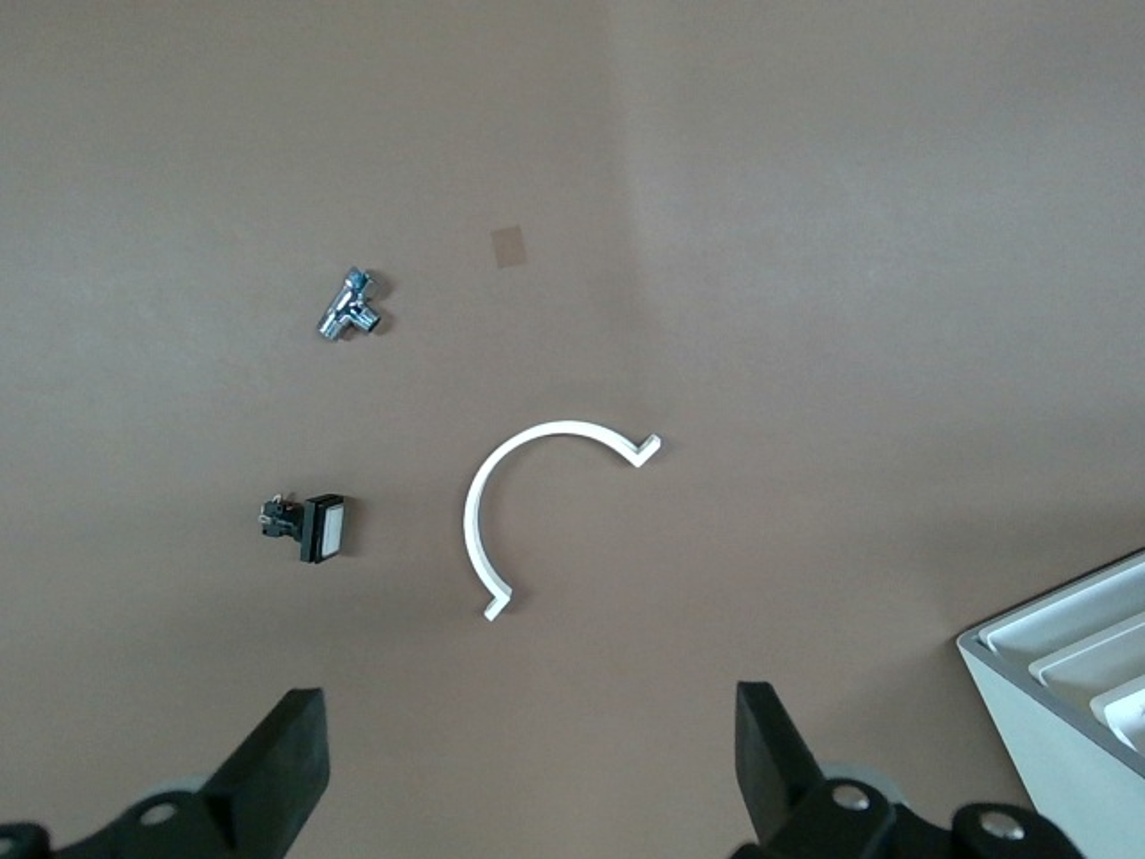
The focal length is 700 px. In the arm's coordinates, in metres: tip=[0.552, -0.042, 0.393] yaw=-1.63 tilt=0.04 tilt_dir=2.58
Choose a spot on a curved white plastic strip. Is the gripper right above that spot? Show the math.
Curved white plastic strip: pixel (562, 428)
Where the gripper would land: (576, 452)
Offset right in the picture ≈ -0.010 m
Offset up in the picture ≈ 0.019 m
Picture right, in the arm's axes = (cos(yaw), sin(yaw)) = (cos(-1.63), sin(-1.63)) = (-0.059, -0.998)
Picture up, in the arm's axes = (-sin(yaw), cos(yaw)) = (0.998, -0.059)
Move = offset right * picture right + offset up * picture up = -0.010 * (-0.059, -0.998) + 0.019 * (0.998, -0.059) = (0.020, 0.009) m
Target = tip + move = (0.552, -0.042) + (0.020, 0.009) = (0.572, -0.033) m
Distance to move = sqrt(0.020^2 + 0.009^2) = 0.022 m
Lined up (within 0.02 m)? 0.022 >= 0.02, so no
